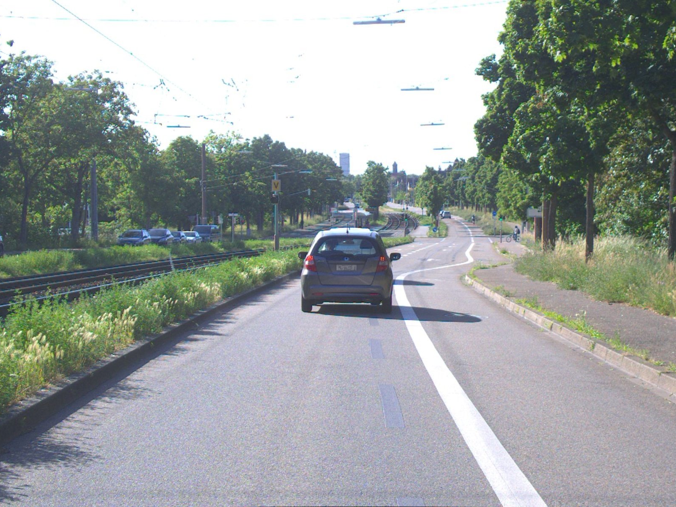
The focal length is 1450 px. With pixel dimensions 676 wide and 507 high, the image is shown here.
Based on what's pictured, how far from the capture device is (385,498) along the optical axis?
26.9 ft

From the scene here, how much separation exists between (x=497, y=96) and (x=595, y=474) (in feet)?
146

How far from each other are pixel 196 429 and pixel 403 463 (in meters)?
2.05

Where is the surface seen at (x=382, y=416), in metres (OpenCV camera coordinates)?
(0.37, 1.32, 11.74)

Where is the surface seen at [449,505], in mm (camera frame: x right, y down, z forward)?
(622, 1394, 8073)

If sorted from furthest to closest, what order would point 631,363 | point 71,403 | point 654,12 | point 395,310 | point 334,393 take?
1. point 395,310
2. point 631,363
3. point 654,12
4. point 334,393
5. point 71,403

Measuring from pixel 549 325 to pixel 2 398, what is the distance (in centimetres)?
1466

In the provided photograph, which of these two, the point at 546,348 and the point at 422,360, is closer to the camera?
the point at 422,360

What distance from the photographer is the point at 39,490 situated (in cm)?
842

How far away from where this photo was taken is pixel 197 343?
18895 millimetres

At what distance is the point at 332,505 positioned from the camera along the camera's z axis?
796 centimetres

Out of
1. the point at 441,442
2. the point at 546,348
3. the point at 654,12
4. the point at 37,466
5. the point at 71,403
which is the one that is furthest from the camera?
the point at 546,348

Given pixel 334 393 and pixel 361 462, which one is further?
pixel 334 393

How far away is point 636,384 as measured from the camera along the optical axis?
48.7ft

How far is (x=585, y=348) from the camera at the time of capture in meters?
19.2

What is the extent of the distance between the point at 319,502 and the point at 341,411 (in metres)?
3.91

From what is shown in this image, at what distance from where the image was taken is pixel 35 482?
868 centimetres

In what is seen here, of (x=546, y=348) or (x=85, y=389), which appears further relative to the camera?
(x=546, y=348)

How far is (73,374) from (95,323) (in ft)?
5.21

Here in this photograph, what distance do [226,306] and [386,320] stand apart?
310cm

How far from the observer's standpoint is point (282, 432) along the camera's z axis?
35.4 ft

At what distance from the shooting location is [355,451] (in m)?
9.93

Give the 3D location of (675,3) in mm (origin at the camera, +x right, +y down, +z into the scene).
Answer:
(3686, -2713, 15776)
